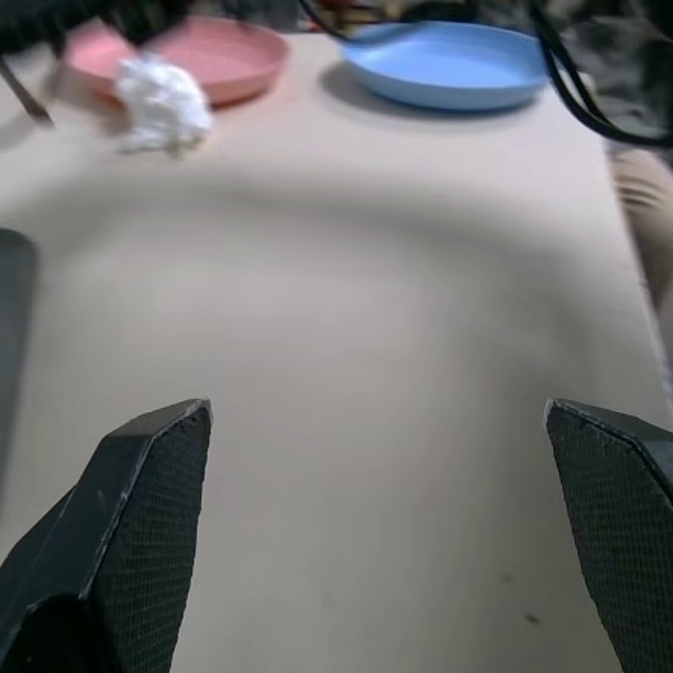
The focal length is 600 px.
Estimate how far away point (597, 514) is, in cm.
8.4
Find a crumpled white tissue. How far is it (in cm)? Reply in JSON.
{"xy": [158, 100], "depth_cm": 40.1}
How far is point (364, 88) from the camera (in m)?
0.52
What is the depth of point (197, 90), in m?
0.42
